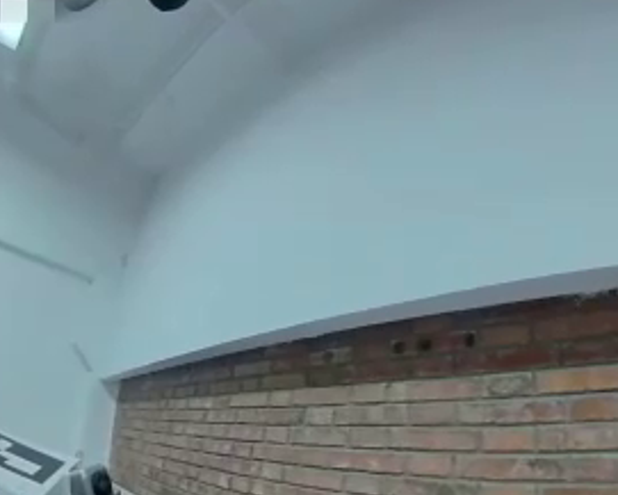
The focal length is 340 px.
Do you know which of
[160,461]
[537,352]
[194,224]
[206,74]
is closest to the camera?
[537,352]

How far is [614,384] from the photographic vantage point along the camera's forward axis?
0.439 metres

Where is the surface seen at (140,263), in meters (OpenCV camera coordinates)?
(-1.177, 0.062, 2.484)

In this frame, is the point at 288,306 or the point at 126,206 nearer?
the point at 288,306

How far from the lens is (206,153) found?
2.436 metres

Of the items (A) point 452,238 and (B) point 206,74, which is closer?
(A) point 452,238

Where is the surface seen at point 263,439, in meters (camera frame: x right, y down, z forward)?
(-0.178, 0.606, 1.033)

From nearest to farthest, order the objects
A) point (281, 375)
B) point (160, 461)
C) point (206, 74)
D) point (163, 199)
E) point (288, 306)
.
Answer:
1. point (288, 306)
2. point (281, 375)
3. point (160, 461)
4. point (206, 74)
5. point (163, 199)

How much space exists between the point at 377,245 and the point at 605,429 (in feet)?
2.180

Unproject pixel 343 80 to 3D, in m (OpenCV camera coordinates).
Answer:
(0.118, -0.720, 1.538)

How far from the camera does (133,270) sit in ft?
8.417

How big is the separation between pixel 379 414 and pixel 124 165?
3.158 m

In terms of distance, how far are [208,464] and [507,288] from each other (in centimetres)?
125.0

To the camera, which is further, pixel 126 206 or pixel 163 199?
pixel 126 206

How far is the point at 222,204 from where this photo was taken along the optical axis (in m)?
1.763

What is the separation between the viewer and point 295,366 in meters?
1.083

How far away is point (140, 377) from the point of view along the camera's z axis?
2.076 metres

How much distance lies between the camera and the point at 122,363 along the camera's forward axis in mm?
1976

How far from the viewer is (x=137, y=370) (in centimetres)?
181.3

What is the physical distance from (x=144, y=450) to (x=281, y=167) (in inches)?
62.62

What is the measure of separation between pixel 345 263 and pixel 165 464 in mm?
1347

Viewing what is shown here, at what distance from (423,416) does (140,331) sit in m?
1.718

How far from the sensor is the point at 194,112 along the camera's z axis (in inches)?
101.57
